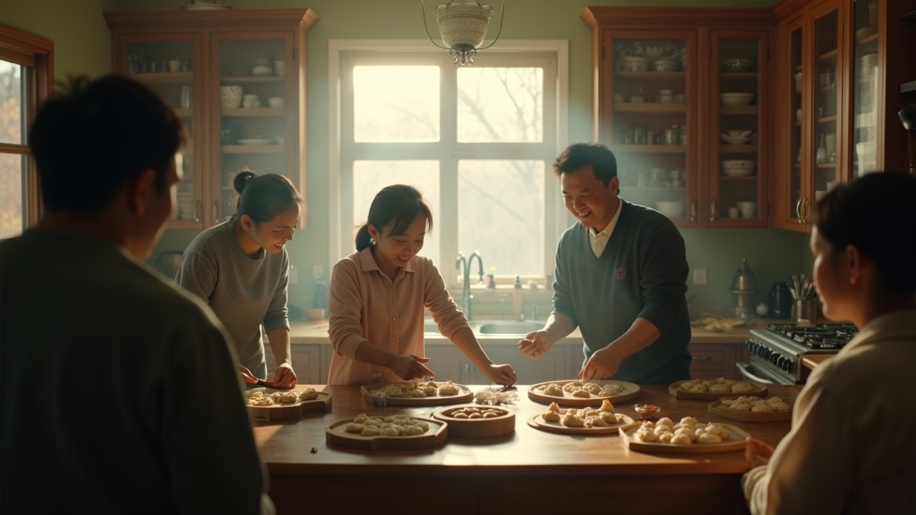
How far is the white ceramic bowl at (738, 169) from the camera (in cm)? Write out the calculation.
Endpoints: (721, 168), (755, 168)
Actual size ≈ 19.0 cm
Size in pixels = 755 − 721 = 34 px
Focal length ≈ 860 px
Distance = focal length × actual size ÷ size in pixels = 860 × 19.0 ÷ 34 = 480.6 cm
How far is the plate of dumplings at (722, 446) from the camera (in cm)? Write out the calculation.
Endpoints: (619, 436), (748, 436)
Actual size ≈ 32.1 cm
Size in pixels = 748 − 619 = 129 px
Distance = focal length × actual size ÷ size in pixels = 860 × 32.1 ÷ 129 = 214.0 cm
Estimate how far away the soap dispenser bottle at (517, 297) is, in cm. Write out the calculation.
Endpoints: (517, 275), (517, 318)
Actual size ≈ 24.8 cm
Size in pixels = 318 − 275 = 43 px
Distance = focal length × actual size ÷ size in pixels = 860 × 24.8 ÷ 43 = 496.0 cm
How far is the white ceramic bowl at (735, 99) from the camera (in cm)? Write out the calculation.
Endpoints: (720, 98), (753, 98)
Actual size ≈ 18.3 cm
Size in pixels = 753 − 720 = 33 px
Distance = focal length × actual size ÷ size in pixels = 860 × 18.3 ÷ 33 = 476.9 cm
